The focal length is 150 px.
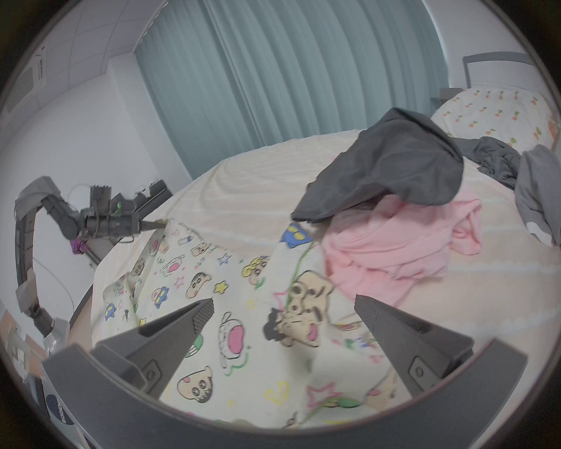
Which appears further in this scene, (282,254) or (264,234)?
(264,234)

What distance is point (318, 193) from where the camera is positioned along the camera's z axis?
0.600 feet

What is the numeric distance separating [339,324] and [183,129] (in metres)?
2.444

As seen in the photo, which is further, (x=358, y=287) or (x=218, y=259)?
(x=218, y=259)

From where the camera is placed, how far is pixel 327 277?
0.132 metres

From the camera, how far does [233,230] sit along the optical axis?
0.315 metres

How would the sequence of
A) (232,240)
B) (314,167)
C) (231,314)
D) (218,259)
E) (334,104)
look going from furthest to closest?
(334,104)
(314,167)
(232,240)
(218,259)
(231,314)

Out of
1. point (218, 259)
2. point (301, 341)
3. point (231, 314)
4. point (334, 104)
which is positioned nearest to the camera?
point (301, 341)

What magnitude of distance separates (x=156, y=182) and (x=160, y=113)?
1047 mm

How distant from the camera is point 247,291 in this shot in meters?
0.170

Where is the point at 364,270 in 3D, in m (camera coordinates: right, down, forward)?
(0.077, 0.042, 0.124)

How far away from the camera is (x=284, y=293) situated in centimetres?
14.4

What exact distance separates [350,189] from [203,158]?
7.339 ft

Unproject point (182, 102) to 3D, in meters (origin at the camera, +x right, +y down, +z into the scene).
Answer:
(-1.182, -1.477, 1.309)

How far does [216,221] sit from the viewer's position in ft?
1.240

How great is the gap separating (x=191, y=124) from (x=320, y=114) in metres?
1.568

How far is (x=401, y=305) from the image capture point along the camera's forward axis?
11.1 centimetres

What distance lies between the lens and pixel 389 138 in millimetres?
159

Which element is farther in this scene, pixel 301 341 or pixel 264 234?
pixel 264 234

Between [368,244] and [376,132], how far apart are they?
16.3 centimetres

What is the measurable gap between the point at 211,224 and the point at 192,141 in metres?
2.013

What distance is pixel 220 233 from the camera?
0.326 meters

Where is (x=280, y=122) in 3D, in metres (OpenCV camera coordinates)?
(0.004, -0.918, 1.201)
